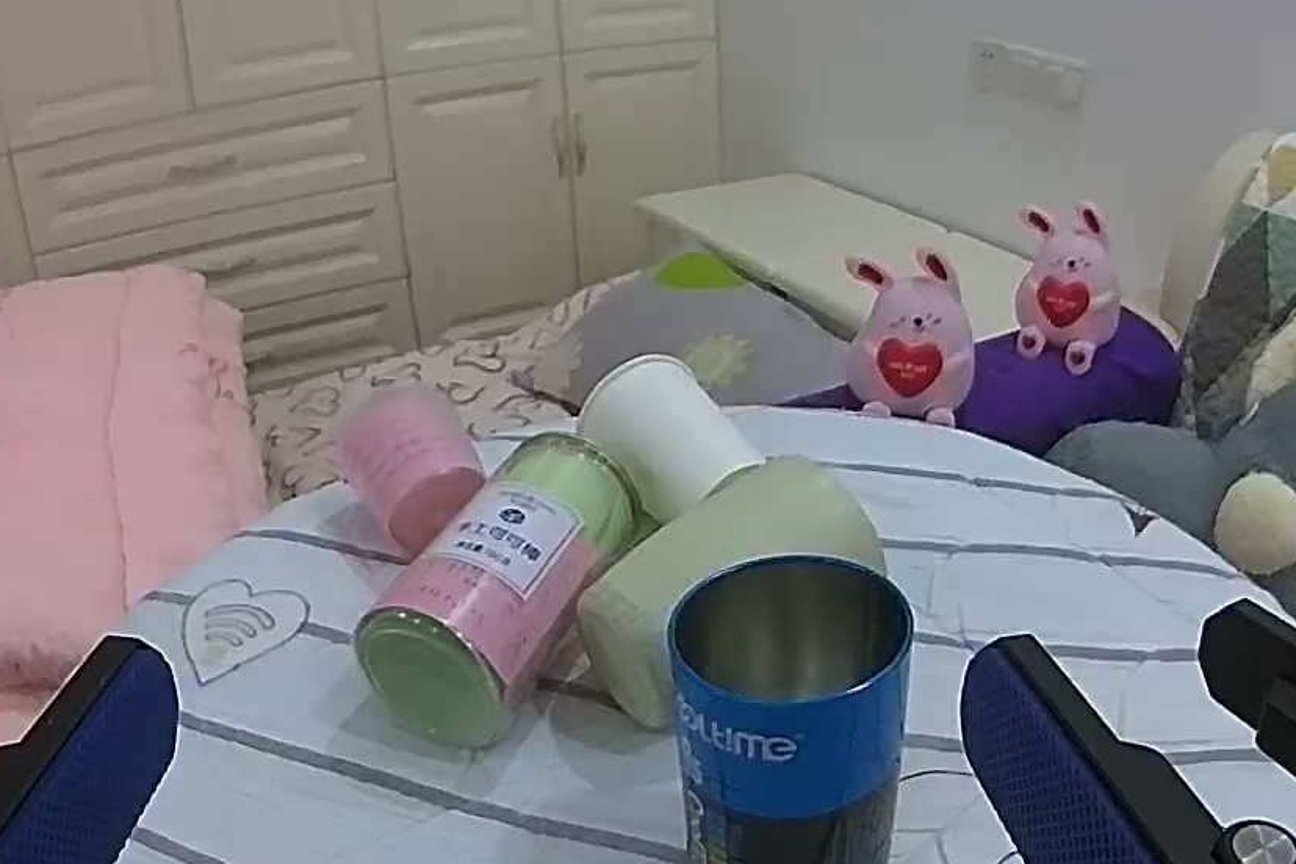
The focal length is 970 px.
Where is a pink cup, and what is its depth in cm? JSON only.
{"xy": [406, 454], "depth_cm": 44.4}
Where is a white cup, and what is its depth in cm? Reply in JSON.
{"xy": [669, 418], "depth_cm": 43.9}
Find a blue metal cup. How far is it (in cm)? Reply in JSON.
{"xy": [789, 745], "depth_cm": 22.0}
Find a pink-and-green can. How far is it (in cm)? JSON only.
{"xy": [498, 597], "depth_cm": 33.6}
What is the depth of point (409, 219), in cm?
203.1
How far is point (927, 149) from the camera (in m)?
1.595
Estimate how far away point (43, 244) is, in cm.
173.4
